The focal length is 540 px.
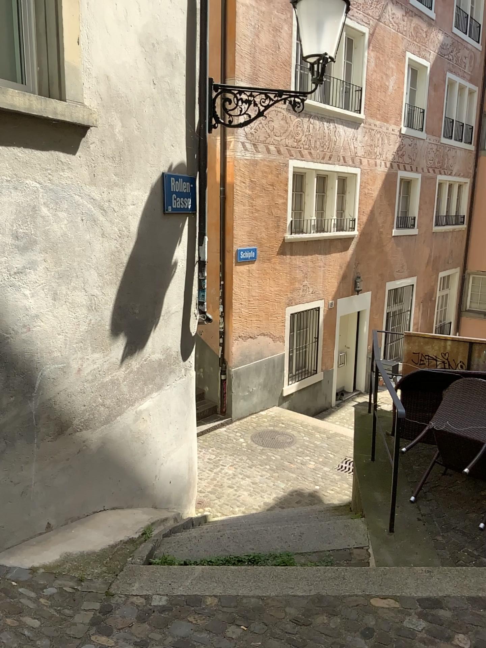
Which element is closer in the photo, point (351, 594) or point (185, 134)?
point (351, 594)

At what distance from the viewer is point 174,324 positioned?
4.57 meters

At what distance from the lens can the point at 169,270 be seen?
4336 mm

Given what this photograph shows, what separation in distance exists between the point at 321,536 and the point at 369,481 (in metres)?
0.96

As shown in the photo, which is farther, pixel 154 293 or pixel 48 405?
pixel 154 293

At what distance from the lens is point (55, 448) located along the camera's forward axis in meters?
3.38

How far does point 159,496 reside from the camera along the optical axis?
4.50m

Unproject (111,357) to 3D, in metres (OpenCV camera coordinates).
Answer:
(-0.93, 0.24, 3.79)

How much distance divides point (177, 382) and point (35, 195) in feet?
7.27

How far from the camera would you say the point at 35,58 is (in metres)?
3.02

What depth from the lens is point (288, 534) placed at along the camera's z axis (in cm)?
363

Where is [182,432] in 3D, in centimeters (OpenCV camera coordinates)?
(-55, 99, 484)

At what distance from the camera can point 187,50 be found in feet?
14.3

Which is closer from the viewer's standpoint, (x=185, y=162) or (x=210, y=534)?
(x=210, y=534)

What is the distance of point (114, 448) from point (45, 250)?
1.60 m

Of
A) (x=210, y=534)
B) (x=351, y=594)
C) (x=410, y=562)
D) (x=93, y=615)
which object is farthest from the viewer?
(x=210, y=534)

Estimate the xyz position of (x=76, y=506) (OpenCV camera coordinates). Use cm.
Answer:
(-112, 123, 361)

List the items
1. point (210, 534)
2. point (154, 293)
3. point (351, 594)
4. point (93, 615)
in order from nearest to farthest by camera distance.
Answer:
1. point (93, 615)
2. point (351, 594)
3. point (210, 534)
4. point (154, 293)

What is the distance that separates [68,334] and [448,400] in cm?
279

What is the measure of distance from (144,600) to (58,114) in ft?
8.47

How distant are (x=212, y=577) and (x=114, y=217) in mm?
2306

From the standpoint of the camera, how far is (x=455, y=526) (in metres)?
3.66

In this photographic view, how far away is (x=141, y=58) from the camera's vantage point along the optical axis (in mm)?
3682
